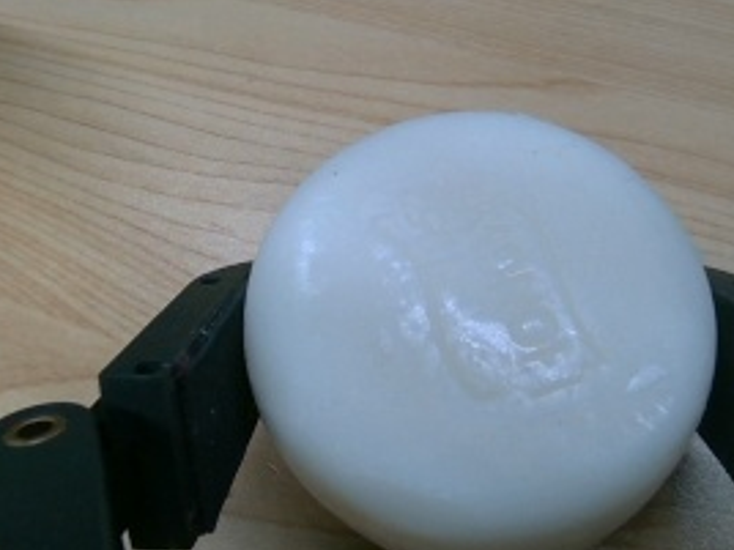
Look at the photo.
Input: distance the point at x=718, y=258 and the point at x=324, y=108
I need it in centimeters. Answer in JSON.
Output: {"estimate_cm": 9.3}
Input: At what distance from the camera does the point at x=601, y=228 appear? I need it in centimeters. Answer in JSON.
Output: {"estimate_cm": 6.8}
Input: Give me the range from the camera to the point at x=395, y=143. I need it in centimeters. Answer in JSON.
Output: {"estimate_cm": 7.7}
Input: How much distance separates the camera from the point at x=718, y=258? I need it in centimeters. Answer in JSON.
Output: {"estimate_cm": 11.4}
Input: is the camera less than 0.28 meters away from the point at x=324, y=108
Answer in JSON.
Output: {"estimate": true}
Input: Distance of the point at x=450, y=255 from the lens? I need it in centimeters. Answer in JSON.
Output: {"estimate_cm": 6.8}
